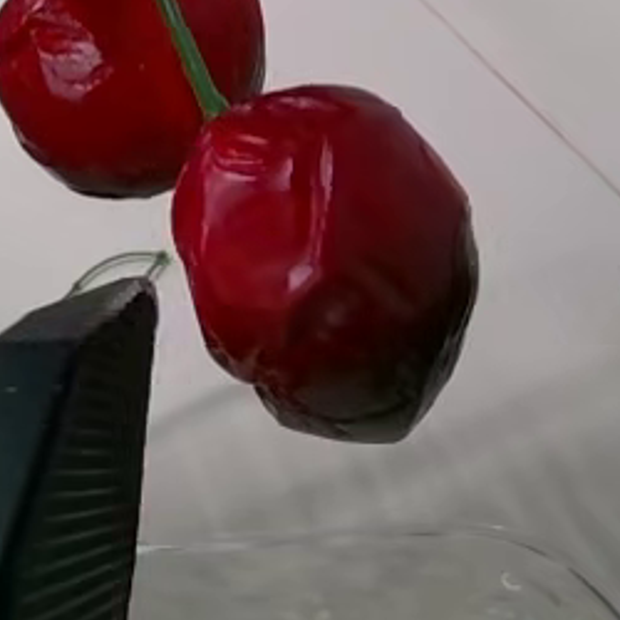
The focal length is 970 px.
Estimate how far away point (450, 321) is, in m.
0.090
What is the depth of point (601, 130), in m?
0.436
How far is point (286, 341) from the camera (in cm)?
8.3
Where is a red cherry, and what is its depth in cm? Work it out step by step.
Pixel: (323, 236)
Edges: (326, 88), (326, 435)
Size in the image = 435 - 88 = 347 px
True size ≈ 3.2 cm
Distance = focal length · true size / size in the image = 970 · 3.2 / 347 = 8.9 cm
